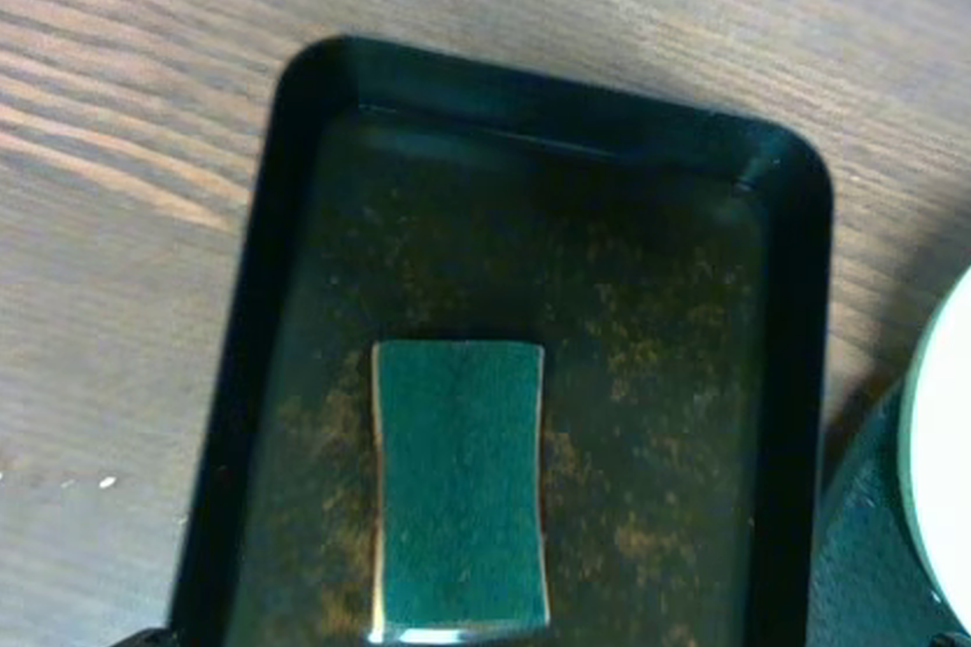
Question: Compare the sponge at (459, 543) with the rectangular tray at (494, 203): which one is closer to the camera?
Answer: The sponge.

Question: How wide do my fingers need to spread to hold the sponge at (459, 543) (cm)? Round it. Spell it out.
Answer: Five centimetres.

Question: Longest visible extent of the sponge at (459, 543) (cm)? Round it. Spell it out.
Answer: Nine centimetres.

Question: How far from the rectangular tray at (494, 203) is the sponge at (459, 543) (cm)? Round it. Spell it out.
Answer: Thirteen centimetres.

